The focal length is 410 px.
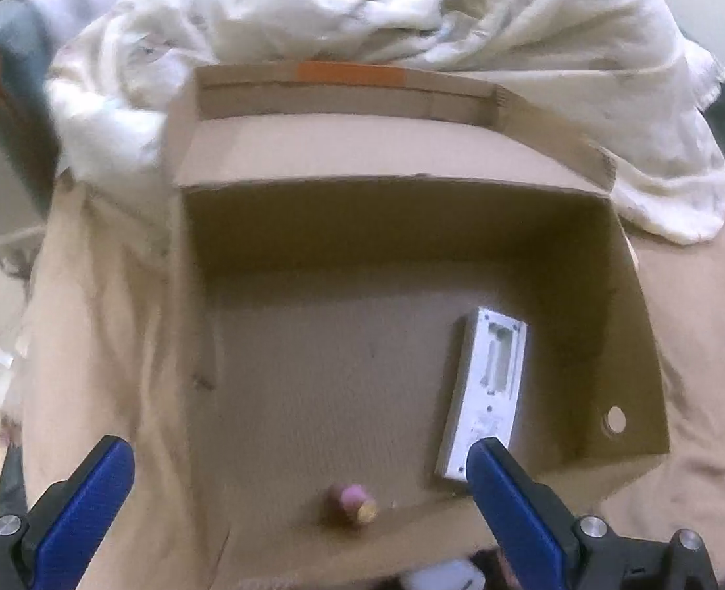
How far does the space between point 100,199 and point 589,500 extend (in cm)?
37.9

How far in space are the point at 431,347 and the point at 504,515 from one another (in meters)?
0.206

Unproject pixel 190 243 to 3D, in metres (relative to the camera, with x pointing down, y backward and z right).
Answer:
(-0.028, -0.200, -0.090)

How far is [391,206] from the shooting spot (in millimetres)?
228

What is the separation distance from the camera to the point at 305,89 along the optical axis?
1.067ft

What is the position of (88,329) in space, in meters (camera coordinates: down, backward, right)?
(0.025, -0.271, -0.218)

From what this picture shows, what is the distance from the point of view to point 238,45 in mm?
303

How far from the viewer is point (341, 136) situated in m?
0.265

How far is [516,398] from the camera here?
270 millimetres

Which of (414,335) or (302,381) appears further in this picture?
(414,335)

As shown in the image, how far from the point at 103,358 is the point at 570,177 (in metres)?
0.373

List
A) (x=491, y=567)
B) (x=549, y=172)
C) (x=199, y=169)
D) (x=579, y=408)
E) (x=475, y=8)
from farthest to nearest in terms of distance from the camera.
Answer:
(x=475, y=8) > (x=579, y=408) > (x=549, y=172) > (x=491, y=567) > (x=199, y=169)

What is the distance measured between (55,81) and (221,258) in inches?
10.12

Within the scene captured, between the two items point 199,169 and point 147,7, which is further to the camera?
point 147,7

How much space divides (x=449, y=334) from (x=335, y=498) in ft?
0.463

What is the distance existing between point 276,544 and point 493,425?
6.29 inches

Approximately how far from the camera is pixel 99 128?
22.4 centimetres

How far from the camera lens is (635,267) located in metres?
0.236

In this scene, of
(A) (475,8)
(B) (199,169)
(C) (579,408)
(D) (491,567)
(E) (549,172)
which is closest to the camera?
(B) (199,169)

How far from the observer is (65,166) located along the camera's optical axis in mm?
347

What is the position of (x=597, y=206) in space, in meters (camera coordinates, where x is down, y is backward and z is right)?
(-0.066, -0.256, 0.173)

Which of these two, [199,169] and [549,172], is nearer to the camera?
[199,169]

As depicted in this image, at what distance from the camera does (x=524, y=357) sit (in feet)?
0.993
